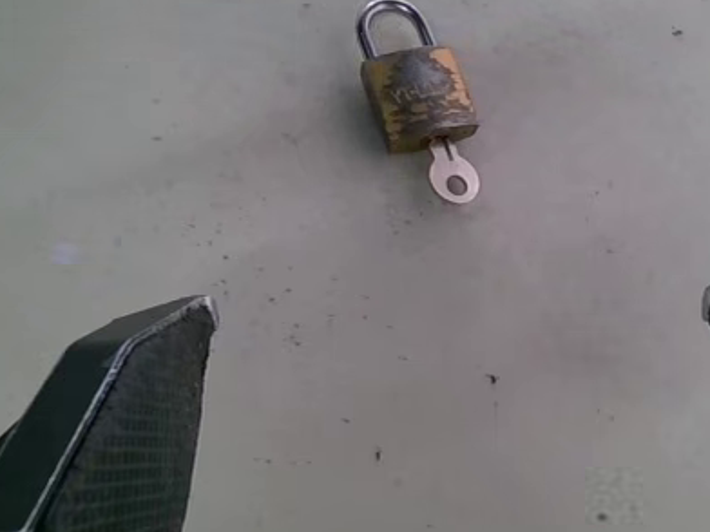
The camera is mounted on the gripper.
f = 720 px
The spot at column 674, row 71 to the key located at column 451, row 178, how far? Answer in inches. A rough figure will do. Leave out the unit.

3

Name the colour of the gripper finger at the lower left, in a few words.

Black or dark grey

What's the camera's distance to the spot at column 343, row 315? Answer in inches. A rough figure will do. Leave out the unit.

7

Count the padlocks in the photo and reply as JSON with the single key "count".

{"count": 1}

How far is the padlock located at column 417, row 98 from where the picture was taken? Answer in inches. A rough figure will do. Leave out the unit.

7

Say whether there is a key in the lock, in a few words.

Yes, there is.

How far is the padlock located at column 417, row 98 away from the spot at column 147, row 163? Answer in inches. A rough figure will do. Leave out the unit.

3

